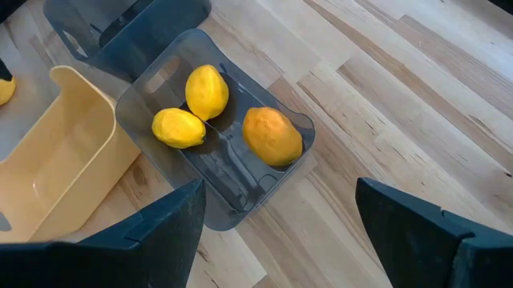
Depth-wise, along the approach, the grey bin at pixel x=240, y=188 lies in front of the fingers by 0.19 m.
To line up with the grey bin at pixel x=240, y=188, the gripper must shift left.
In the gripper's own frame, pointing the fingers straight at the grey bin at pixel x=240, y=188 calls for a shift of 0.04 m left and 0.11 m down.
